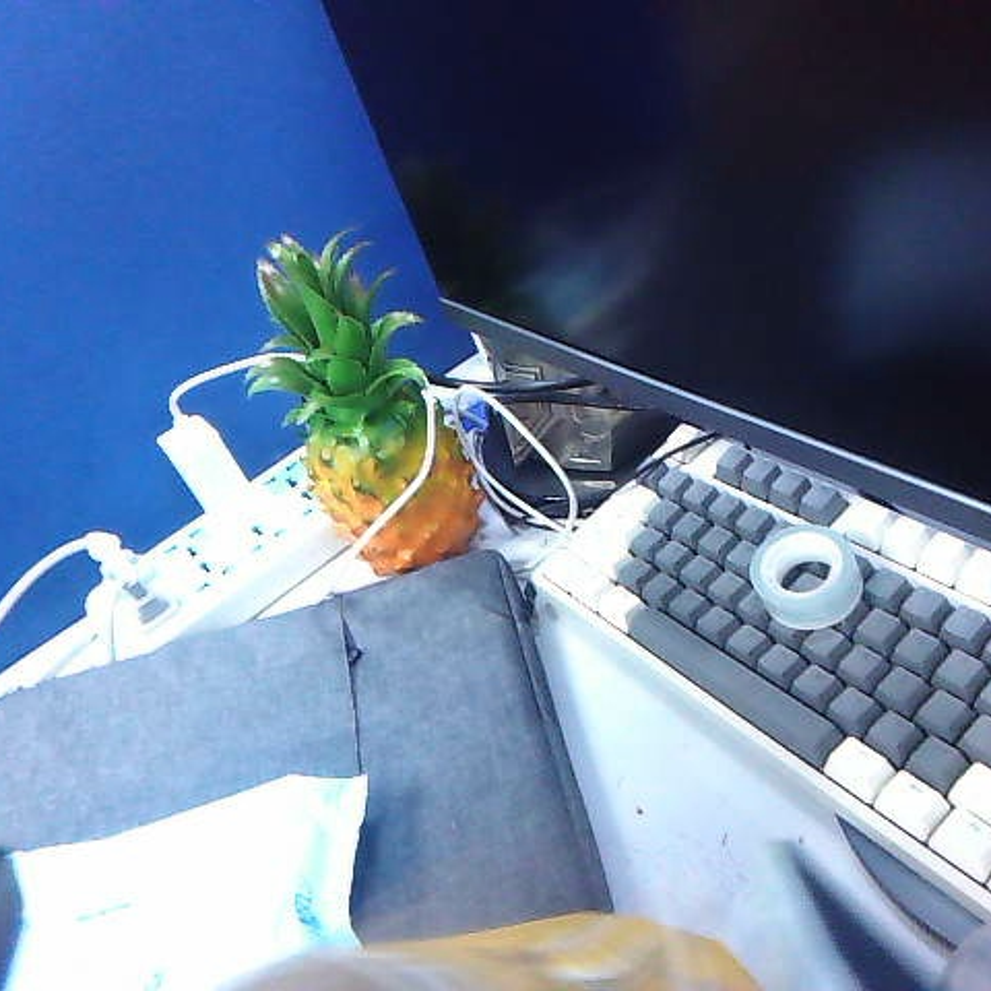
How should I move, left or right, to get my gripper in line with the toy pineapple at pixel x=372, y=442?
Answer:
left
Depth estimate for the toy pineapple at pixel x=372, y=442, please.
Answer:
535 mm
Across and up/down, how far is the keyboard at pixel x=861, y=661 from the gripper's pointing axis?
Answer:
171 mm right, 197 mm down
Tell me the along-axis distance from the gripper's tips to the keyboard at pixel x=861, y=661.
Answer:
255 mm
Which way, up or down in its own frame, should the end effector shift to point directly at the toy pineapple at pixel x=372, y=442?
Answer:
down
